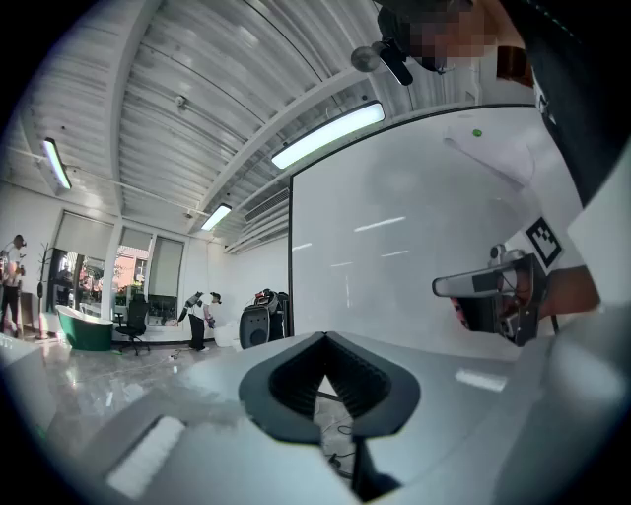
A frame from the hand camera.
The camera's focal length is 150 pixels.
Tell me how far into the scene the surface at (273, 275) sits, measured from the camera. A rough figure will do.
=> 2773 mm.
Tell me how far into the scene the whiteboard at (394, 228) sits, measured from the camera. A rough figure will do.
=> 377 mm.
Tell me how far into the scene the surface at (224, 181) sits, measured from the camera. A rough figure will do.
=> 1700 mm.
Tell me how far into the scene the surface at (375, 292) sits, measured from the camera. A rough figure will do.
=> 380 mm.
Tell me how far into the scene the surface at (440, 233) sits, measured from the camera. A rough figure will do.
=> 311 mm.
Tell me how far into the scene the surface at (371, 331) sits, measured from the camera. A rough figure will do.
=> 366 mm.
